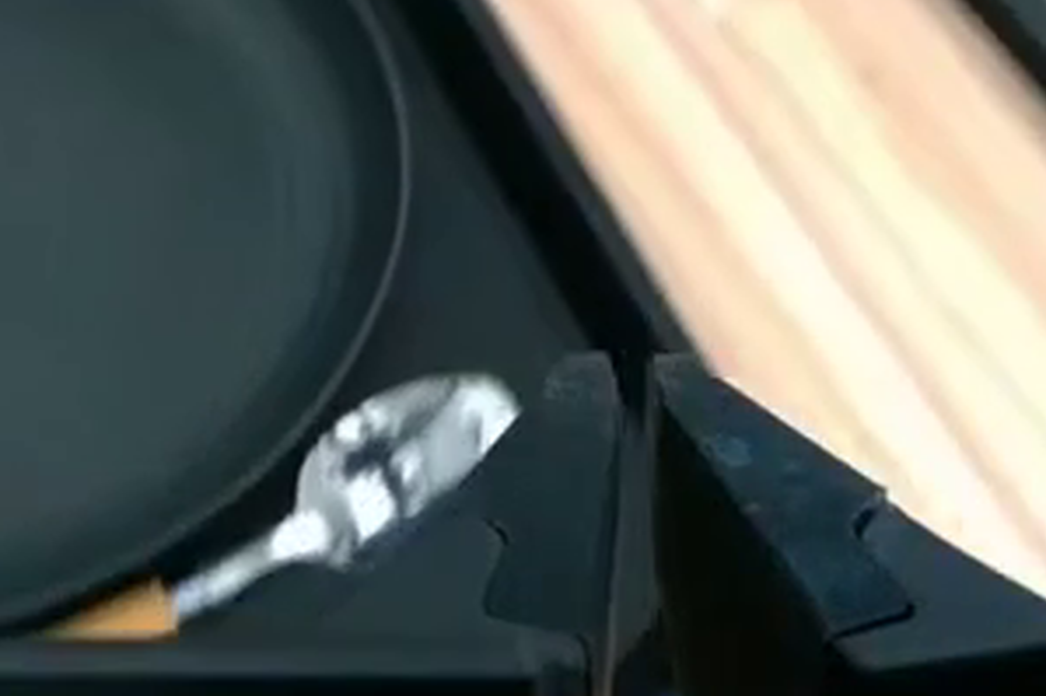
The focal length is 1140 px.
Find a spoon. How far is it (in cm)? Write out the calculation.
Position in the image: (369, 466)
Edges: (200, 614), (493, 375)
Size in pixels = sqrt((493 - 200)^2 + (614 - 375)^2) = 378 px
Real size: about 9.3 cm
Depth = focal length * real size / size in pixels = 1140 * 9.3 / 378 = 28.0 cm
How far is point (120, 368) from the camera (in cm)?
29.5
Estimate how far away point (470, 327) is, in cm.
33.5
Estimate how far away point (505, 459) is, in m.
0.082
